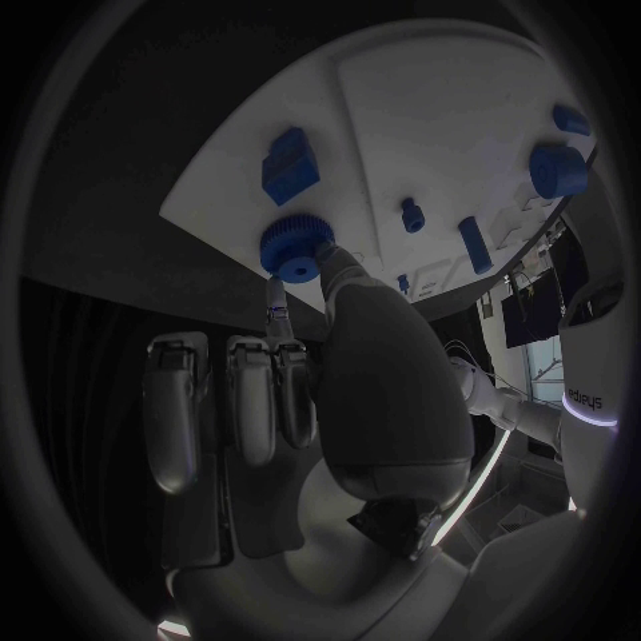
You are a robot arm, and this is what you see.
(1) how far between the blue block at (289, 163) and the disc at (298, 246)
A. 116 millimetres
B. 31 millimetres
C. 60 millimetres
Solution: C
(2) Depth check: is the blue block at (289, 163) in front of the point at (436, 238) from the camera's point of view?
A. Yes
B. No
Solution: A
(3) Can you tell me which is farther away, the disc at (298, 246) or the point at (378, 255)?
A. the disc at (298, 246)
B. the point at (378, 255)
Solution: B
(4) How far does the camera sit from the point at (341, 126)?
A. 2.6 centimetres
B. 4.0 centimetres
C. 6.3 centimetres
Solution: C
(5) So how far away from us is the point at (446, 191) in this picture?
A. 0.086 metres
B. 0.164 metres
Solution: A
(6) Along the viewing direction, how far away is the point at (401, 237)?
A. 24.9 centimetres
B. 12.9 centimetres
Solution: B
